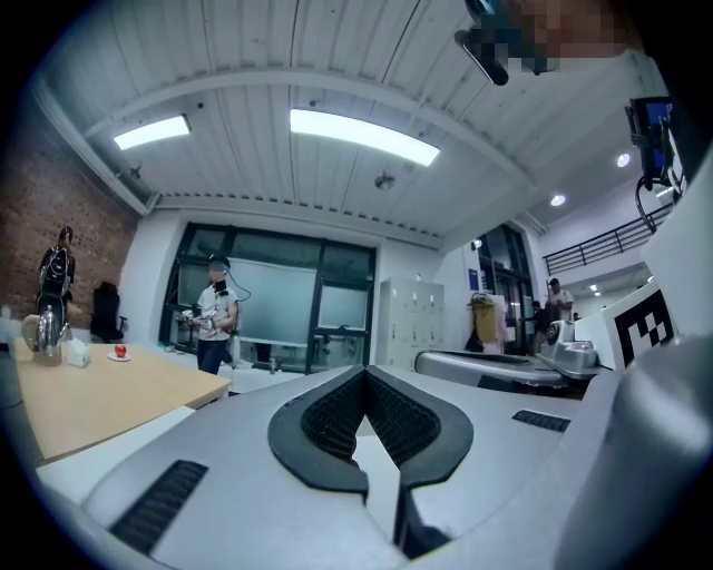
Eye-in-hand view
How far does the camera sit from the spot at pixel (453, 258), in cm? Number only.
317
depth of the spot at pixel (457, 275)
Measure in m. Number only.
3.10
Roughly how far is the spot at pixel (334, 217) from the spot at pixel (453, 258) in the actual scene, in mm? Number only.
2445
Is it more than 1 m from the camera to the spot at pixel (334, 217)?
yes
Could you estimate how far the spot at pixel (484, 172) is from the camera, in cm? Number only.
147
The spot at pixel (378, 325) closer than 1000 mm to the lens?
no
